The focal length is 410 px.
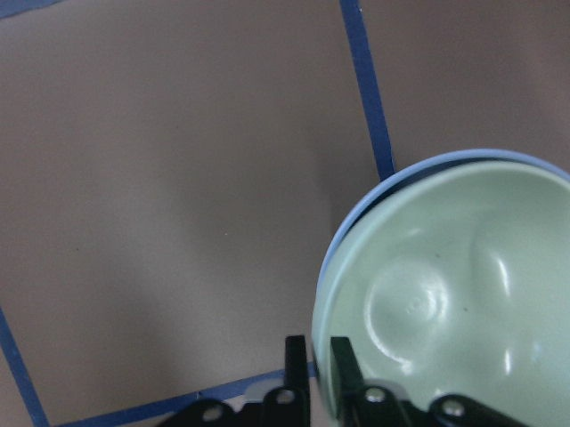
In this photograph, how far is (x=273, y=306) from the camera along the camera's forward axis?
0.803 feet

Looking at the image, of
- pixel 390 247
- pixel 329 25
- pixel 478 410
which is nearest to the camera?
pixel 478 410

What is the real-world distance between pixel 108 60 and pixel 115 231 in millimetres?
94

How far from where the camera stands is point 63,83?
0.224 metres

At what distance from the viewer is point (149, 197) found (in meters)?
0.234

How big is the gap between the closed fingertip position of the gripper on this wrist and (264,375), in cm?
10.4

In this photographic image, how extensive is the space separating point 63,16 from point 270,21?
110 millimetres

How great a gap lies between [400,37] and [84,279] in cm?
22.4

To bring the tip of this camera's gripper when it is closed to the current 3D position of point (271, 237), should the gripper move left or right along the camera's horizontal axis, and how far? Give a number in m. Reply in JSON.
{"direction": "left", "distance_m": 0.021}

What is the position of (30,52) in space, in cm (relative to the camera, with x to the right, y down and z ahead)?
(-13.8, -8.7, 22.2)

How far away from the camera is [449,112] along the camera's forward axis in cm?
22.5

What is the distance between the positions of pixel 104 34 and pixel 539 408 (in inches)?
10.83

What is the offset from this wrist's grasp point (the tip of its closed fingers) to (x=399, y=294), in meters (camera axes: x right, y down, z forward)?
(0.040, -0.020, 0.031)

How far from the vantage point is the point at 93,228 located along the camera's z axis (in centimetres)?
23.8

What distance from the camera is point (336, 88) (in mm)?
224

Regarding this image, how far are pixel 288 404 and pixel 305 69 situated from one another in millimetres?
170

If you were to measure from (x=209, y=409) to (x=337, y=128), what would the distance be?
163 mm

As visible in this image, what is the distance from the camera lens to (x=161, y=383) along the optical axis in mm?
254

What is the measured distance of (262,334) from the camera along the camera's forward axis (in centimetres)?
24.8

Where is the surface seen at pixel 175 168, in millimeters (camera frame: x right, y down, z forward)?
(-62, -25, 231)

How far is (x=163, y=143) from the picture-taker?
22.9 centimetres

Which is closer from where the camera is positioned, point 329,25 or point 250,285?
point 329,25

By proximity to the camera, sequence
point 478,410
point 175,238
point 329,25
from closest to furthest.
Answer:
1. point 478,410
2. point 329,25
3. point 175,238

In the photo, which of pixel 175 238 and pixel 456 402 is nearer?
pixel 456 402

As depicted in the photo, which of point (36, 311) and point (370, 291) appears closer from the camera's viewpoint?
point (370, 291)

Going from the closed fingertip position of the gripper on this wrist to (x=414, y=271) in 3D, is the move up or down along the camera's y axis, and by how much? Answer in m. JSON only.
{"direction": "up", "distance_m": 0.031}

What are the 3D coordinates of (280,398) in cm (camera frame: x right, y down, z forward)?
(-0.2, 5.0, 11.2)
